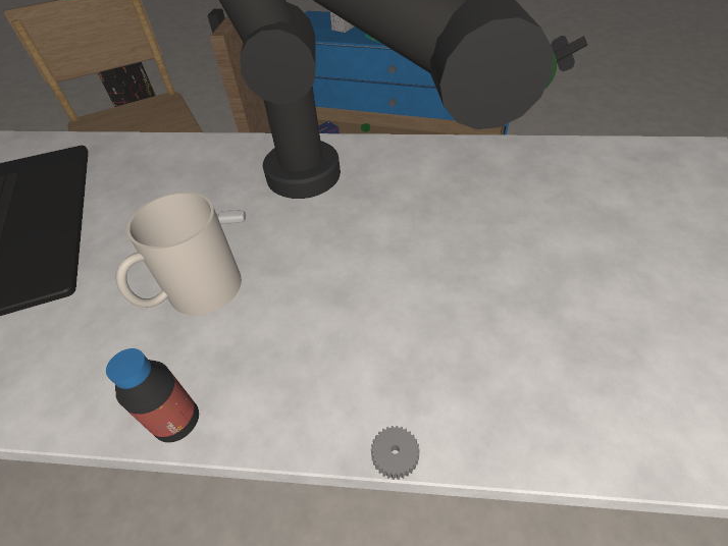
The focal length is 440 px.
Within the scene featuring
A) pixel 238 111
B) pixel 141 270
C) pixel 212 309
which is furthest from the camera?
pixel 238 111

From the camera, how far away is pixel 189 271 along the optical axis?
47.5cm

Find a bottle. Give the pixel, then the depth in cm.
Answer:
(152,395), 37.4 cm

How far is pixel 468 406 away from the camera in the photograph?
437mm

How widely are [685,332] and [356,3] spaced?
47.6 cm

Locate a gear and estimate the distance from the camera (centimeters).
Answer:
(399,459), 39.5 centimeters

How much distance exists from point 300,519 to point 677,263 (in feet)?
3.544

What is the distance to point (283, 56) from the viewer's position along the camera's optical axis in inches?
20.17

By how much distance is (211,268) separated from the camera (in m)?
0.491

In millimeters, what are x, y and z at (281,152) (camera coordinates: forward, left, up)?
(632, 118, 174)

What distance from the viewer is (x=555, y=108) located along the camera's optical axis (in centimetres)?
247.5

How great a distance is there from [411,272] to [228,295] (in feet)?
0.741

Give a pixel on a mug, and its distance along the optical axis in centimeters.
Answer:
(187, 264), 46.7 centimeters

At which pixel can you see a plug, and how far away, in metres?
(231, 216), 0.625 metres

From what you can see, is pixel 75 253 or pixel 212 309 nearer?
pixel 212 309

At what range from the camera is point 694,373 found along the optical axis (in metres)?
0.446

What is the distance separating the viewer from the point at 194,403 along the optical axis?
0.441 m

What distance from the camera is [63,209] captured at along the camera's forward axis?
0.658 meters

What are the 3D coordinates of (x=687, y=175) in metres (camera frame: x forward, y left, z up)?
(0.651, -0.485, 0.146)

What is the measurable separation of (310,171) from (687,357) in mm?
518

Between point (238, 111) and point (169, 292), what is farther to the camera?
point (238, 111)
